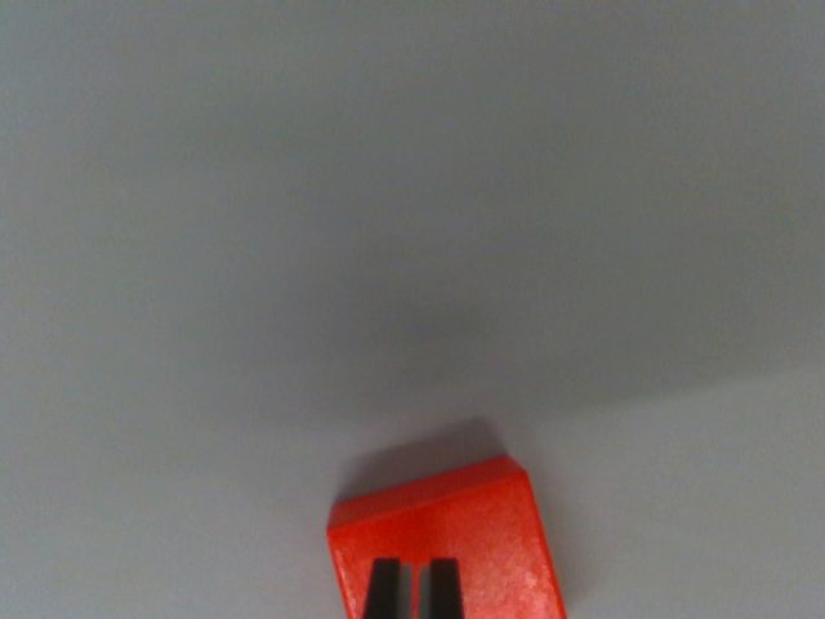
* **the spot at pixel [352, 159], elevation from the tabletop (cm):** 0.0
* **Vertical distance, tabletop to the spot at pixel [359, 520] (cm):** 1.8
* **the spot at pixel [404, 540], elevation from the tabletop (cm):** 2.0
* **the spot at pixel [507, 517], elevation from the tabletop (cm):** 2.0
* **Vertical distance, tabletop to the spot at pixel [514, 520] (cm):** 2.0
